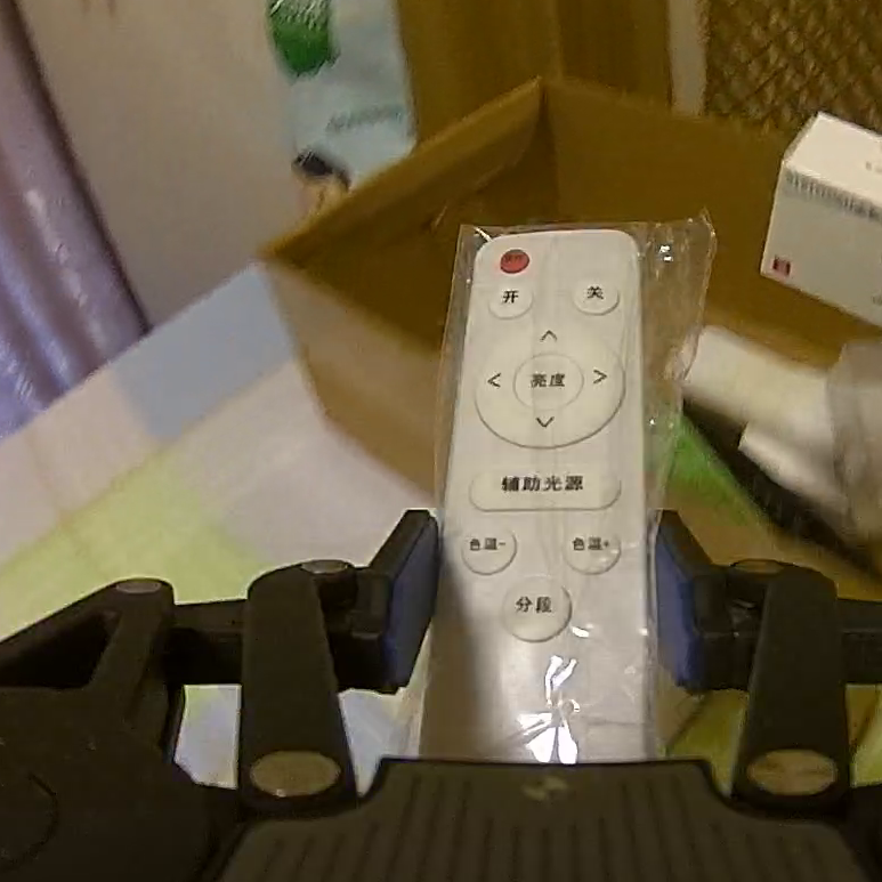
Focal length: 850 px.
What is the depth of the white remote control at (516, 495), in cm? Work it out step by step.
Physical size ≈ 3.7 cm
Opposite edges: (443, 495), (645, 495)
Size in pixels = 645 - 443 = 202 px
Distance from the camera = focal length · physical size / size in pixels = 850 · 3.7 / 202 = 15.6 cm
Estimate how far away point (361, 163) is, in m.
0.485
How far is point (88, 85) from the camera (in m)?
1.004
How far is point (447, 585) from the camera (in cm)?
14.3
